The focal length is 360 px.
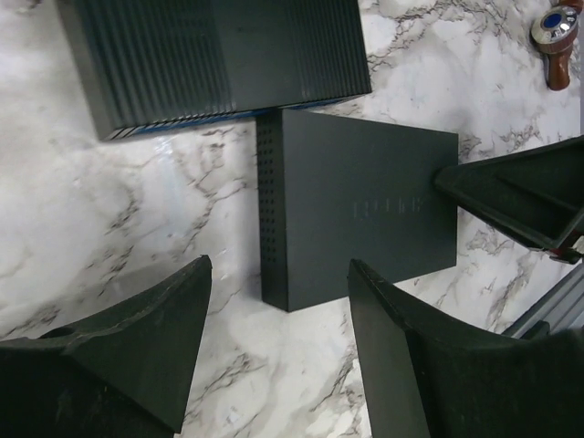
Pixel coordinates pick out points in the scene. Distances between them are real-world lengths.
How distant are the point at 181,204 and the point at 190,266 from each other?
0.045 meters

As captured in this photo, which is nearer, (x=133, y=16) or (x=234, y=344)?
(x=133, y=16)

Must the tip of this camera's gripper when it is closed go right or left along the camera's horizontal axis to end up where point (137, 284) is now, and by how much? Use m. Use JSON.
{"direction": "left", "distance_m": 0.063}

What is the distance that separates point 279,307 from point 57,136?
0.122 meters

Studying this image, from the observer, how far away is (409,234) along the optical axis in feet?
0.757

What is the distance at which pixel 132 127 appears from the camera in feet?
0.419

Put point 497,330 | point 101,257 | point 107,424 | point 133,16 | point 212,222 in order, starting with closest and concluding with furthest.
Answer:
point 107,424, point 133,16, point 101,257, point 212,222, point 497,330

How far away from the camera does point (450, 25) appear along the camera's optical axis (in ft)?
0.961

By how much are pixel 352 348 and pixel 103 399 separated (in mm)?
198

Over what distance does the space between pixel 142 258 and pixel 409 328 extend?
0.399ft

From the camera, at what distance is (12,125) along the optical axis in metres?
0.128

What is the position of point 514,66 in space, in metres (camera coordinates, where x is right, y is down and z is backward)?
(0.229, -0.164, -0.368)

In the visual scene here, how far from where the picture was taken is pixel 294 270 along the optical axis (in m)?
0.176

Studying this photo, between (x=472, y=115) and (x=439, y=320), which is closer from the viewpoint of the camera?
(x=439, y=320)

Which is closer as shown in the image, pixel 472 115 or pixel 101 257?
pixel 101 257

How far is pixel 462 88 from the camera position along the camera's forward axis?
1.013 ft

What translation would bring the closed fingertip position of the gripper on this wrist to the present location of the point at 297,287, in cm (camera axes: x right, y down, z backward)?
(0.8, 1.3, -2.9)

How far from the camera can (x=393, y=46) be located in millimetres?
251

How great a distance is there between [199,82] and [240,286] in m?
0.101

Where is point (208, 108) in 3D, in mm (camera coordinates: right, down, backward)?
(-35, -47, -144)

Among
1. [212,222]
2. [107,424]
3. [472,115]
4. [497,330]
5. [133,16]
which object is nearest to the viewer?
[107,424]

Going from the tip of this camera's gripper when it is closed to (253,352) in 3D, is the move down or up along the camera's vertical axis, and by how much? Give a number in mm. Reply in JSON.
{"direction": "down", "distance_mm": 52}

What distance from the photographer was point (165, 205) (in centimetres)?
16.2

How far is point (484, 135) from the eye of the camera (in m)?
0.337

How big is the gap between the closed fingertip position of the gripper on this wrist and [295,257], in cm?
2.8

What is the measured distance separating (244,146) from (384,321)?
12.3 cm

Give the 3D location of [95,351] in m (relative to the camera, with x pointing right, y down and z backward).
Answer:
(-0.036, 0.023, -0.064)
